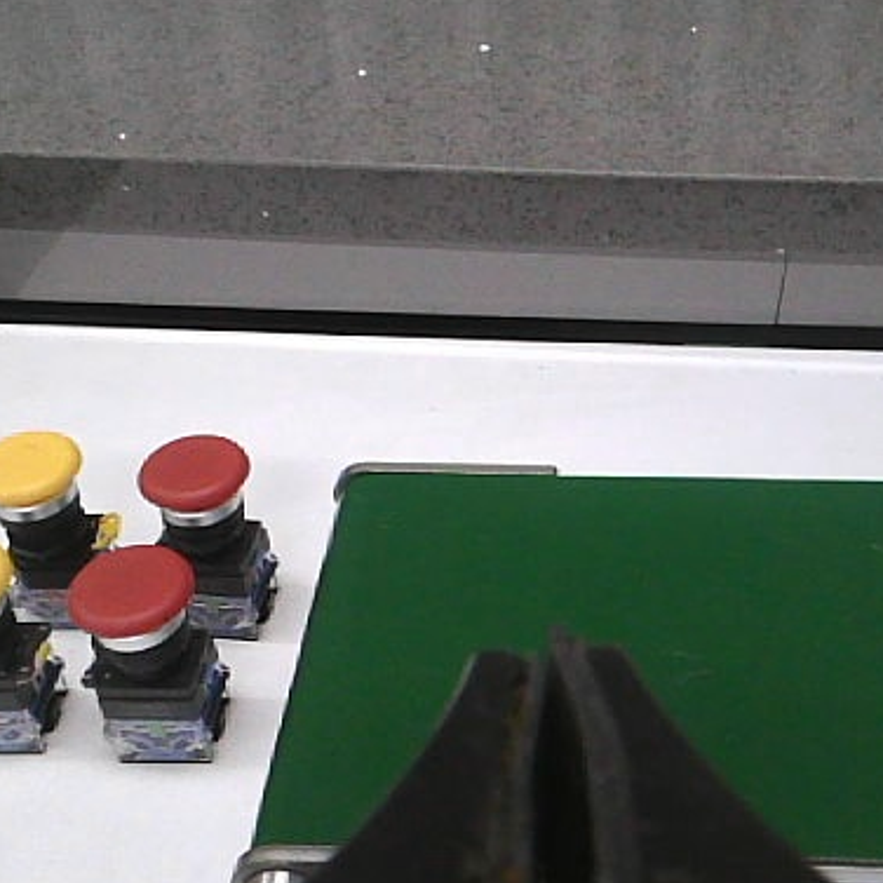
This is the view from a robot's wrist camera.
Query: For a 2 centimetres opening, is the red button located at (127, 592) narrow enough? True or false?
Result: false
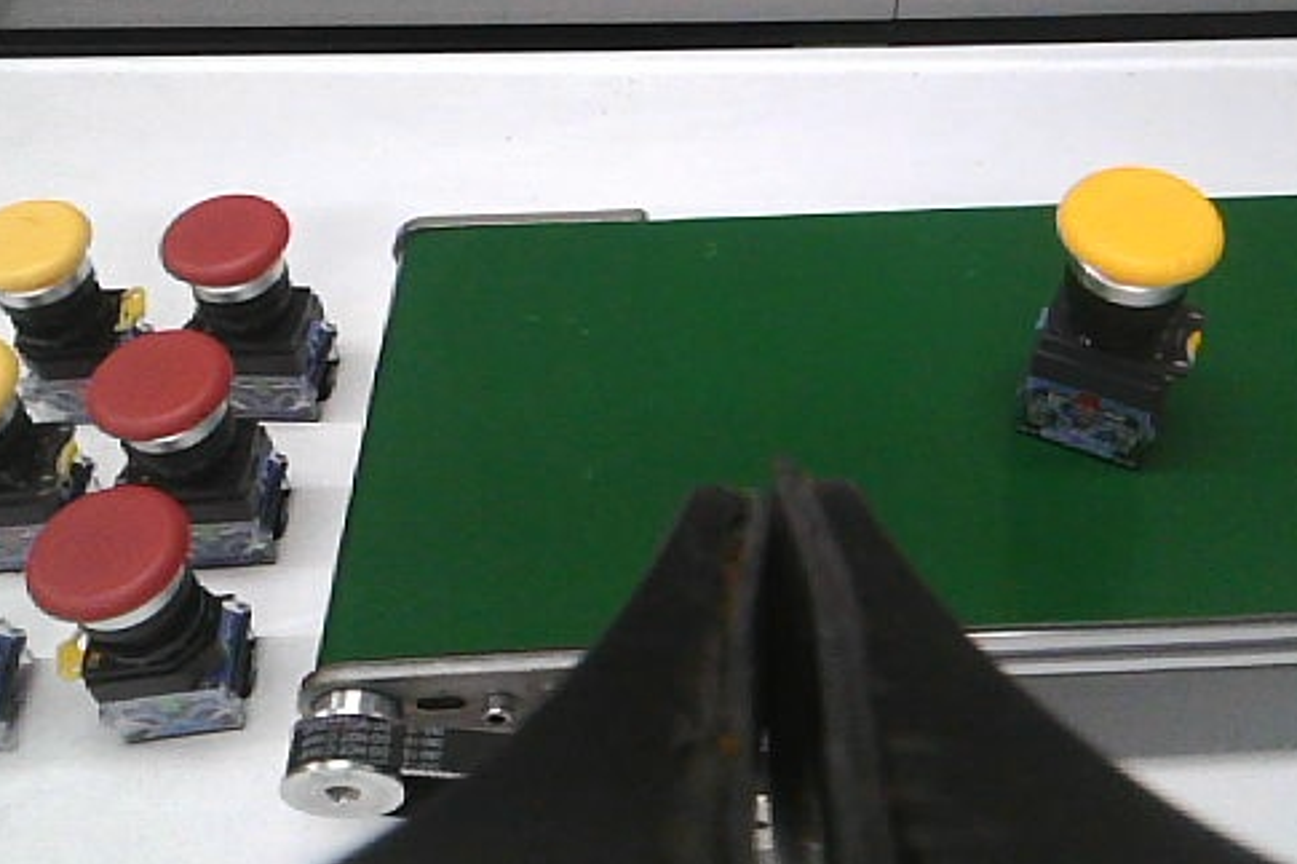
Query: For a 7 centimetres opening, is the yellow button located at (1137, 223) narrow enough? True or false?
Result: true
